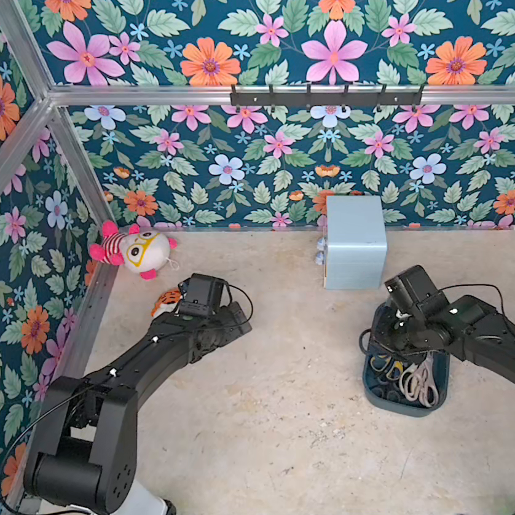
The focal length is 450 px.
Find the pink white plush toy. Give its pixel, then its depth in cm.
(145, 252), 108.9 cm
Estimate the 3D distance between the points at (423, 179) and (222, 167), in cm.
51.3
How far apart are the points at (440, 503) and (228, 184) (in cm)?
85.0
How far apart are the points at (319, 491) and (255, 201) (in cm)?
71.5
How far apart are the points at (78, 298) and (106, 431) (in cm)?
77.5
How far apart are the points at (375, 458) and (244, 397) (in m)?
0.287
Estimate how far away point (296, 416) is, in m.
0.903
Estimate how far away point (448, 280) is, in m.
1.133
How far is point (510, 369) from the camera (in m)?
0.657
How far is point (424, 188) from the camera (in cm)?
117.5
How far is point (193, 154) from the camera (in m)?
1.090
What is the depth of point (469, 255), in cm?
119.1
